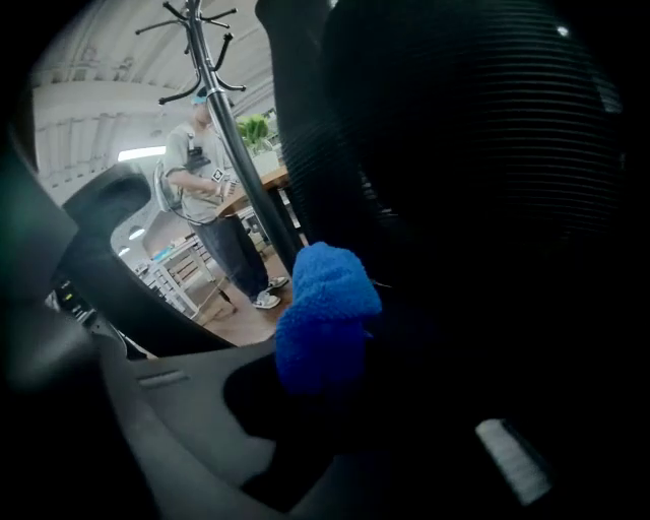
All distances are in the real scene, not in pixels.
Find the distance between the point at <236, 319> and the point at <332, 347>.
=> 1463 mm.
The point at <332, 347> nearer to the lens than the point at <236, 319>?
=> Yes.
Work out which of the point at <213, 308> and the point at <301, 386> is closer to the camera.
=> The point at <301, 386>.
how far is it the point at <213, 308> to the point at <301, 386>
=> 1937 mm.
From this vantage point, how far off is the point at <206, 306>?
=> 1541 mm.
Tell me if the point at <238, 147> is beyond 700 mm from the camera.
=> No.
